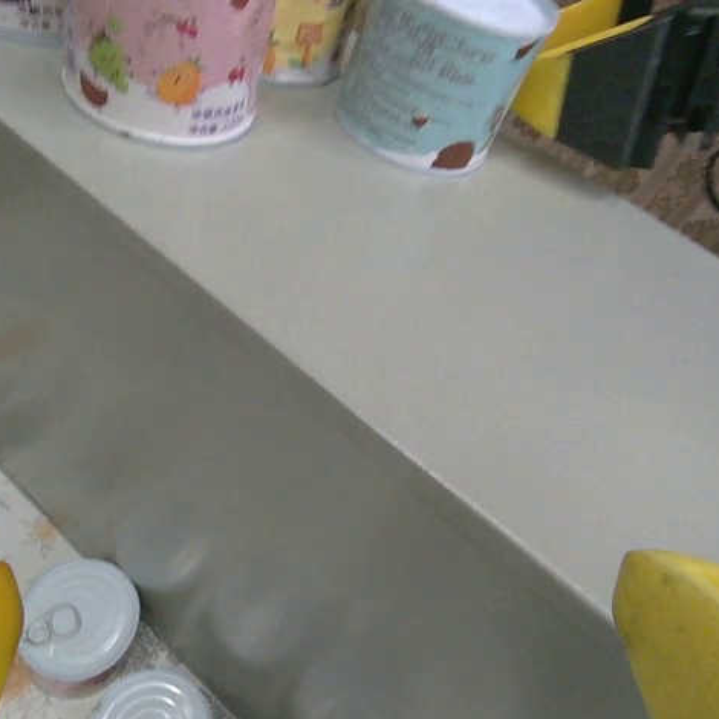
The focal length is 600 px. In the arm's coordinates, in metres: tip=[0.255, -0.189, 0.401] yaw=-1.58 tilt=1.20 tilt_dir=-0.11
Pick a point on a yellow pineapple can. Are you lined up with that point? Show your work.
Yellow pineapple can: at (305, 54)
Going straight down, the gripper lands at: (270, 654)
Offset right in the image ≈ 0.000 m
Offset up in the image ≈ 0.238 m
Image right, in the arm's axes = (cos(yaw), sin(yaw)) = (cos(-1.58), sin(-1.58)) = (-0.009, -1.000)
Image up, in the arm's axes = (-sin(yaw), cos(yaw)) = (1.000, -0.009)
Move = offset right × image right + offset up × image up = 0.000 × (-0.009, -1.000) + 0.238 × (1.000, -0.009) = (0.238, -0.002) m
New position = tip + move = (0.255, -0.189) + (0.238, -0.002) = (0.493, -0.191) m
Length of the move = √(0.238² + (-0.002)²) = 0.238 m
Lined up (within 0.02 m)? 0.238 ≥ 0.02, so no
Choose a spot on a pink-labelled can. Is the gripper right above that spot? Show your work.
Pink-labelled can: at (158, 69)
Going straight down, the gripper lands at: (270, 654)
Offset right in the image ≈ -0.053 m
Offset up in the image ≈ 0.169 m
Image right, in the arm's axes = (cos(yaw), sin(yaw)) = (cos(-1.58), sin(-1.58)) = (-0.009, -1.000)
Image up, in the arm's axes = (-sin(yaw), cos(yaw)) = (1.000, -0.009)
Move = offset right × image right + offset up × image up = -0.053 × (-0.009, -1.000) + 0.169 × (1.000, -0.009) = (0.169, 0.051) m
New position = tip + move = (0.255, -0.189) + (0.169, 0.051) = (0.424, -0.138) m
Length of the move = √(0.169² + 0.051²) = 0.177 m
Lined up (within 0.02 m)? 0.177 ≥ 0.02, so no
